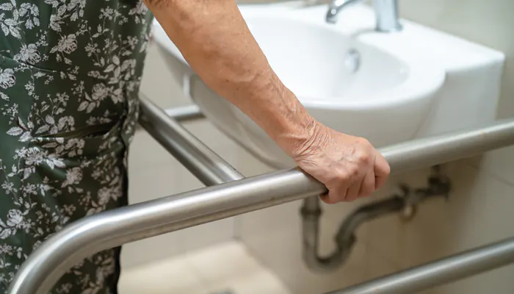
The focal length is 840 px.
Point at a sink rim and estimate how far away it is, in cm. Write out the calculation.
Position in the image: (389, 95)
Opposite edges: (156, 20), (438, 89)
Size in pixels = √((438 − 156)² + (89 − 20)²) = 290 px
Actual size ≈ 43.6 cm
Distance from the camera = focal length × actual size / size in pixels = 840 × 43.6 / 290 = 126.3 cm
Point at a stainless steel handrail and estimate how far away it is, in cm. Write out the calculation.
Position in the image: (185, 145)
Opposite edges: (139, 99), (228, 181)
Size in pixels = √((228 − 139)² + (181 − 99)²) = 121 px
Actual size ≈ 17.5 cm
Distance from the camera = focal length × actual size / size in pixels = 840 × 17.5 / 121 = 121.5 cm
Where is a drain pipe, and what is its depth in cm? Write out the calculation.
Position in the image: (358, 218)
Opposite edges: (302, 252), (448, 180)
Size in pixels = √((448 − 302)² + (252 − 180)²) = 163 px
Actual size ≈ 33.2 cm
Distance from the camera = focal length × actual size / size in pixels = 840 × 33.2 / 163 = 171.1 cm
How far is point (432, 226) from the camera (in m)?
1.628
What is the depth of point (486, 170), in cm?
144.8
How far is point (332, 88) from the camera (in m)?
1.562
